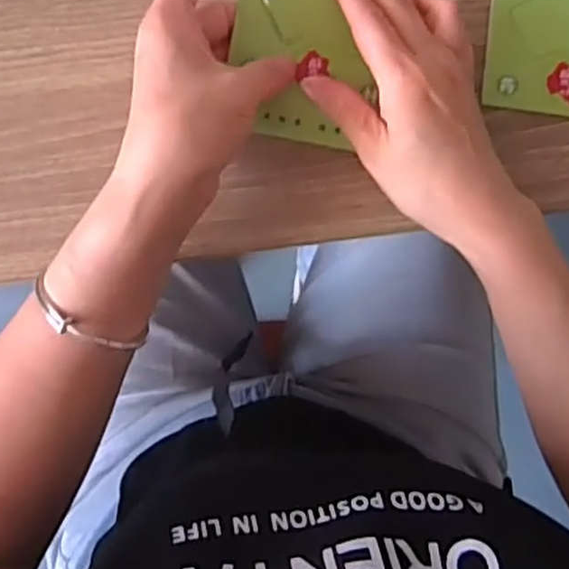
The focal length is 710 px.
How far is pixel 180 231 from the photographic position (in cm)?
32.8

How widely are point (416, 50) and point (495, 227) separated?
92 millimetres

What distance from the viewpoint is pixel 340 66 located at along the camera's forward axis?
0.360 m

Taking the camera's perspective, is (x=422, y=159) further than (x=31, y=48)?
No

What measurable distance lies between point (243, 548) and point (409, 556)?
0.197ft

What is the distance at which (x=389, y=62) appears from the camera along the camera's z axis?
0.321 metres

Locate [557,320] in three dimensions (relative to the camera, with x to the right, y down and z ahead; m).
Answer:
(0.132, 0.017, 0.344)

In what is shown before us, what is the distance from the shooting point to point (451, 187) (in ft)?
1.071

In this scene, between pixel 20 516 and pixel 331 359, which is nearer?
pixel 20 516

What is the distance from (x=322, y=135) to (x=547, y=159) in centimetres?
12.7

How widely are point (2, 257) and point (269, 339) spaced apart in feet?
1.132

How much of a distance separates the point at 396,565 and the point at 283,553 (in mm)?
41

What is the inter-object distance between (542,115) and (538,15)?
0.055 meters

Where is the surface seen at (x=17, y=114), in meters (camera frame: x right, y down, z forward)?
(-0.144, -0.092, 0.380)

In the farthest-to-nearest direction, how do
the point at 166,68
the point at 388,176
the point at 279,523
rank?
the point at 388,176
the point at 166,68
the point at 279,523

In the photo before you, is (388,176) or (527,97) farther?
(527,97)

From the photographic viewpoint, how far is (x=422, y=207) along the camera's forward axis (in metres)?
0.340

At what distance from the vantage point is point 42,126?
0.380 metres

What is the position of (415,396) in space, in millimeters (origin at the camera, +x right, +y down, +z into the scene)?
(106, 90, 583)

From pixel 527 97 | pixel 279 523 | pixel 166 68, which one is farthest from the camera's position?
pixel 527 97

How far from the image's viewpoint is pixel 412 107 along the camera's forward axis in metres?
0.321

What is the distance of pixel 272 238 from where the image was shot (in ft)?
1.255

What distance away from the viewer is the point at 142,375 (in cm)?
58.7
